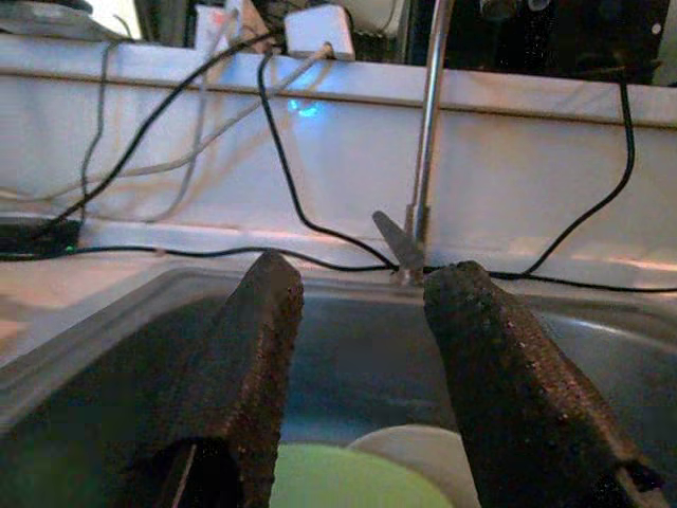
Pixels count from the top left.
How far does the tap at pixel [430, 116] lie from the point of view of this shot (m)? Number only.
0.441
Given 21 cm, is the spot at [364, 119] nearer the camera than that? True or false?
False
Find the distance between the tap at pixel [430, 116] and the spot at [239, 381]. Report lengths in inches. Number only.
16.8
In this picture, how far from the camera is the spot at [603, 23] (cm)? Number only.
51.2
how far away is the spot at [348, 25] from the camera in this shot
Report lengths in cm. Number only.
45.1
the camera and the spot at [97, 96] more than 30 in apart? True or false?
False
